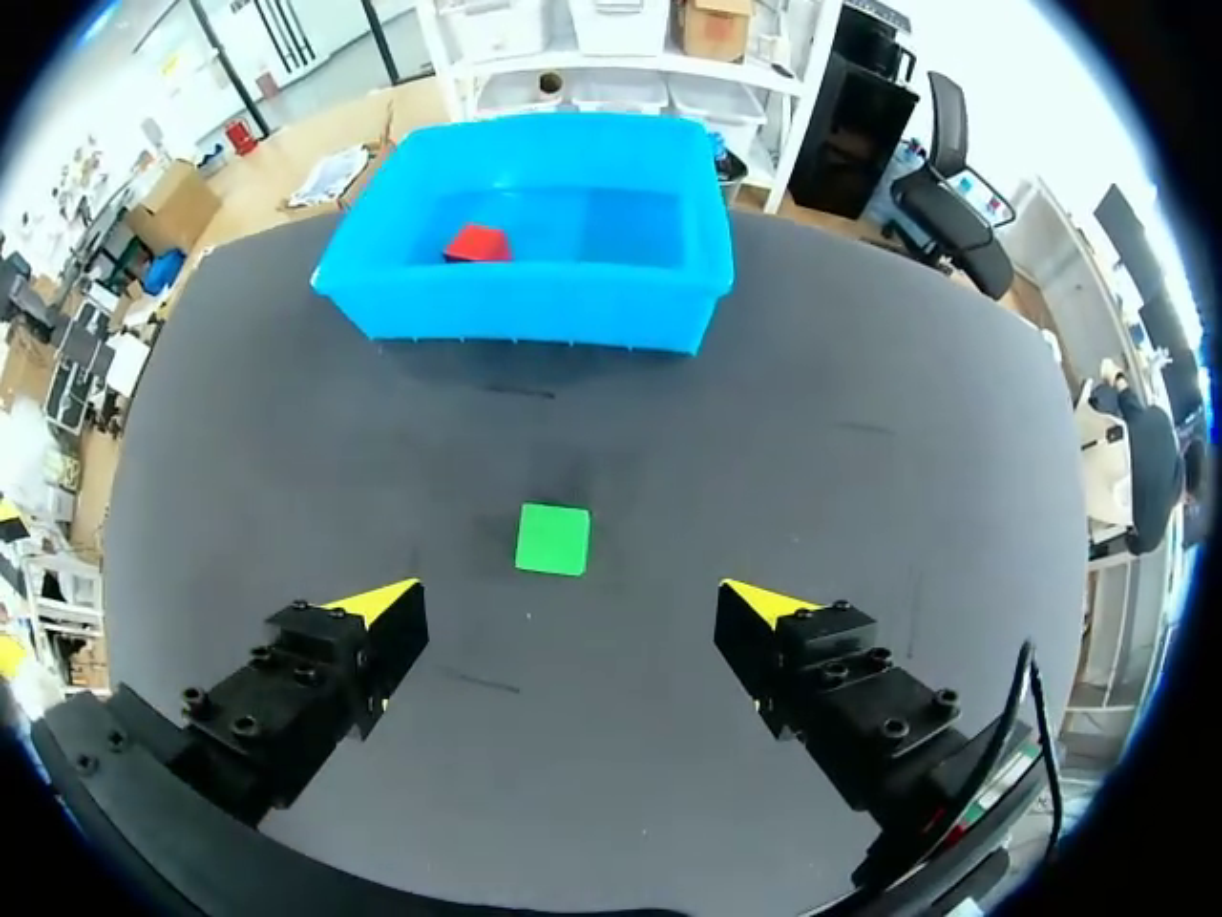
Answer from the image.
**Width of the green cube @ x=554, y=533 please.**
3.0 centimeters.

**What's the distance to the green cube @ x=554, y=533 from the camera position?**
16.8 centimeters.

